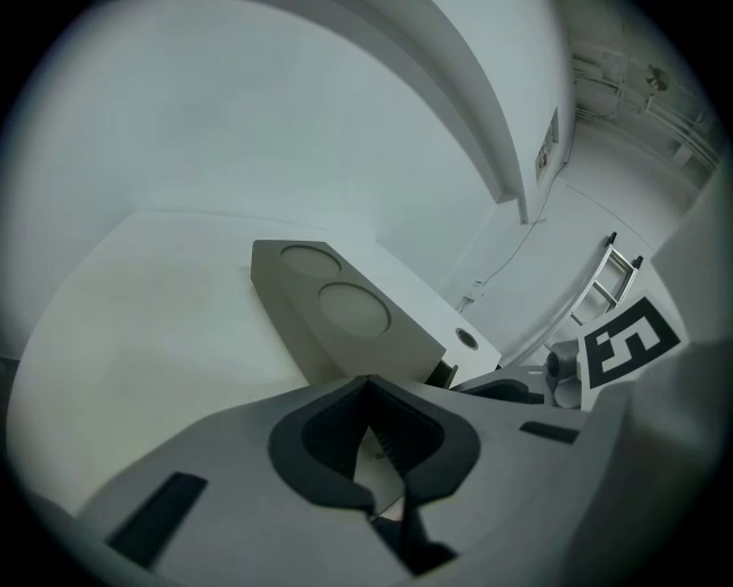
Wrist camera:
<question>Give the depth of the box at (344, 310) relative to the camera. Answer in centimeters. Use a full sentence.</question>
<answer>The depth of the box at (344, 310) is 17.2 cm.</answer>
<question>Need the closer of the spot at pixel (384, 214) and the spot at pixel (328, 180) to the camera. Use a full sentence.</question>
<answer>When the spot at pixel (384, 214) and the spot at pixel (328, 180) are compared by distance to the camera, the closer is the spot at pixel (328, 180).</answer>
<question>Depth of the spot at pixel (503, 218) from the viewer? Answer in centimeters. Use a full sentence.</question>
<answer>The camera sees the spot at pixel (503, 218) at a depth of 113.5 cm.</answer>
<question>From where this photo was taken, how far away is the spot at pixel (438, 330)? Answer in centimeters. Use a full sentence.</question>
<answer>The depth of the spot at pixel (438, 330) is 35.2 cm.</answer>
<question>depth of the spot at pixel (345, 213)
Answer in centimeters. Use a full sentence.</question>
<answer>Relative to the camera, the spot at pixel (345, 213) sits at a depth of 57.2 cm.</answer>
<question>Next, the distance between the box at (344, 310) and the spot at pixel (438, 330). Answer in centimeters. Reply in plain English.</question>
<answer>Straight-line distance, the box at (344, 310) to the spot at pixel (438, 330): 25.8 cm.</answer>
